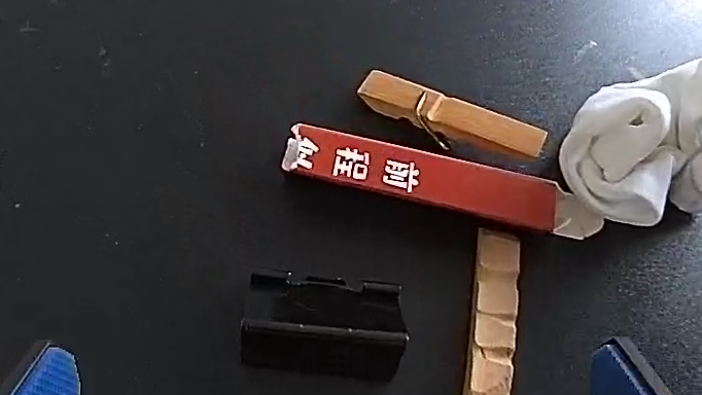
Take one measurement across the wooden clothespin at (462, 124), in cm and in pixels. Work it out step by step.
True size ≈ 6.0 cm
Endpoints: (359, 87), (540, 152)
Size in pixels = sqrt((540 - 359)^2 + (152 - 87)^2) = 192 px
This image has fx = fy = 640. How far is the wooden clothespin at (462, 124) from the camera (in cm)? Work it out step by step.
Distance = focal length * true size / size in pixels = 640 * 6.0 / 192 = 20.0 cm
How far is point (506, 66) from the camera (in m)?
0.217
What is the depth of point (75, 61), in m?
0.201
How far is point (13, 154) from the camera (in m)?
0.181
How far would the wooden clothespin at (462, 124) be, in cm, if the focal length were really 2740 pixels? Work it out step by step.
Distance = focal length * true size / size in pixels = 2740 * 6.0 / 192 = 85.6 cm
